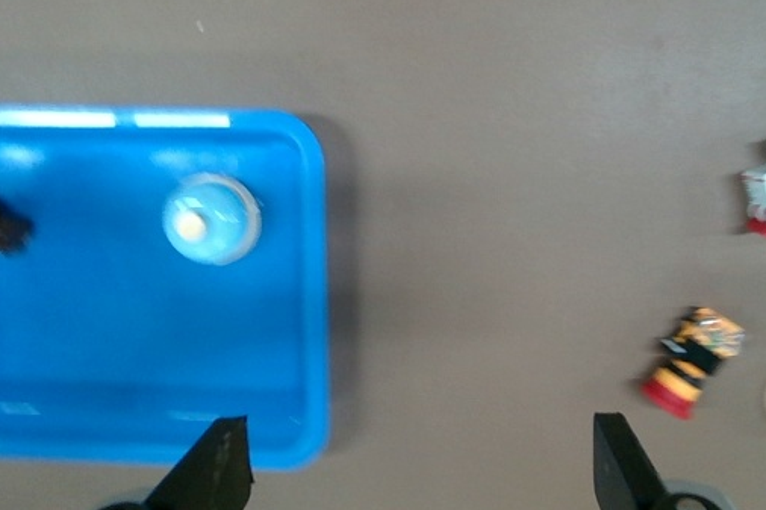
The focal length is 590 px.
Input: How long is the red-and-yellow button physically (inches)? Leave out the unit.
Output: 3.0
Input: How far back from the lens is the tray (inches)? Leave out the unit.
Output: 16.3
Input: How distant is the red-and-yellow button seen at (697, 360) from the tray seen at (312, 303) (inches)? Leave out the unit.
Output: 10.7
